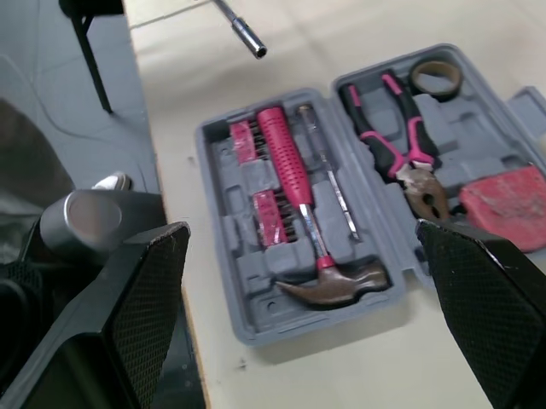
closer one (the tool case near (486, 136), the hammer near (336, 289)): The hammer
